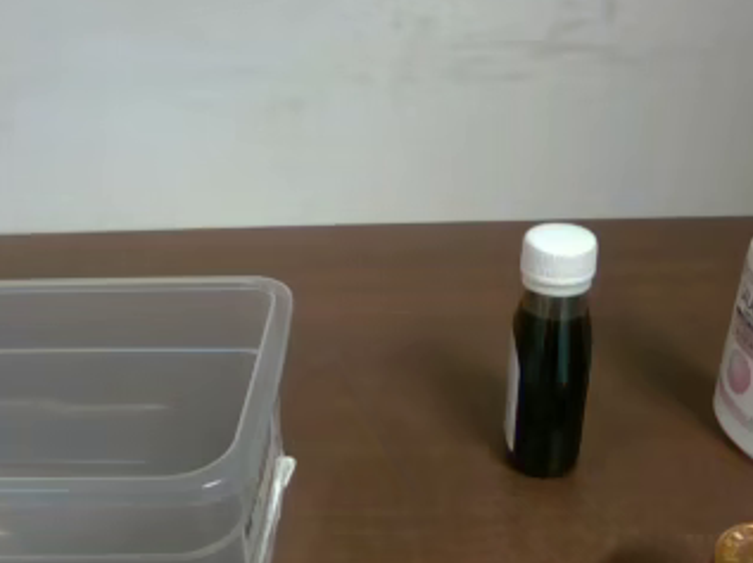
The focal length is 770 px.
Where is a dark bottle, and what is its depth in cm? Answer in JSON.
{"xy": [559, 260], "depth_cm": 30.8}
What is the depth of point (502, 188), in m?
0.617
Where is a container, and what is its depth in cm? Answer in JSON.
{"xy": [732, 557], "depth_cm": 24.7}
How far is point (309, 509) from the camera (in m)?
0.347
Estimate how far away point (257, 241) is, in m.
0.612
